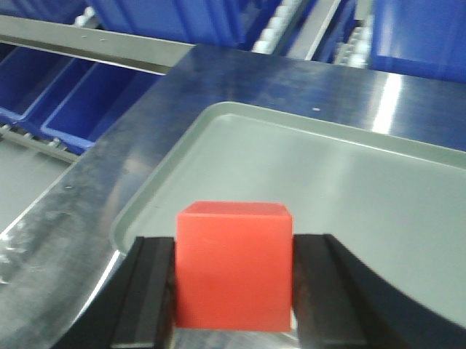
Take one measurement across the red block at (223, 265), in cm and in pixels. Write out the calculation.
True span ≈ 3.3 cm
Opposite edges: (175, 265), (291, 267)
Span in pixels = sqrt((291 - 175)^2 + (267 - 265)^2) = 116 px
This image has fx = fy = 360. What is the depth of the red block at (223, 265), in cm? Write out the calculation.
Distance = focal length * true span / span in pixels = 360 * 3.3 / 116 = 10.2 cm
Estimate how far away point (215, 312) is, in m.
0.10
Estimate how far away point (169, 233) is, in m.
0.37
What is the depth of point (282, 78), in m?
0.52
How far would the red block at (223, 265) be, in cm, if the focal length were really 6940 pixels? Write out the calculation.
Distance = focal length * true span / span in pixels = 6940 * 3.3 / 116 = 197.4 cm
